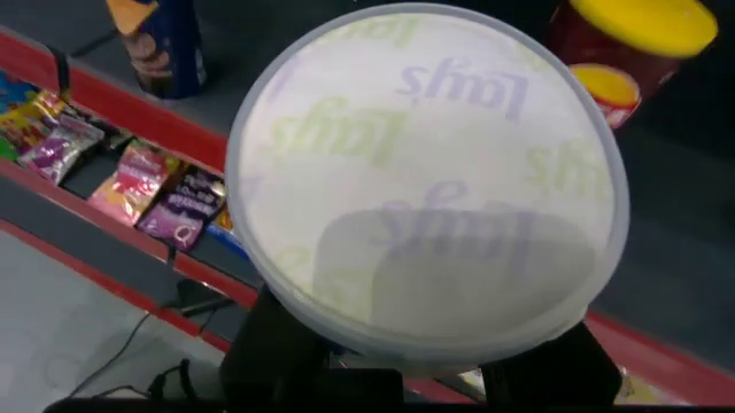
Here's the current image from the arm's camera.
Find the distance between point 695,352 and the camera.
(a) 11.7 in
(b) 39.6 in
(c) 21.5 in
a
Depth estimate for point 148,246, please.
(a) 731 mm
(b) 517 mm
a
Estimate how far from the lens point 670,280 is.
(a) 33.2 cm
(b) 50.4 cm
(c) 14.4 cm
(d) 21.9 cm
a
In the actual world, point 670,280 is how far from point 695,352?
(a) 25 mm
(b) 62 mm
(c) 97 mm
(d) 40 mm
b
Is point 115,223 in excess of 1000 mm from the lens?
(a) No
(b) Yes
a
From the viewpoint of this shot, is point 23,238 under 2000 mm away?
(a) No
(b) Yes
b
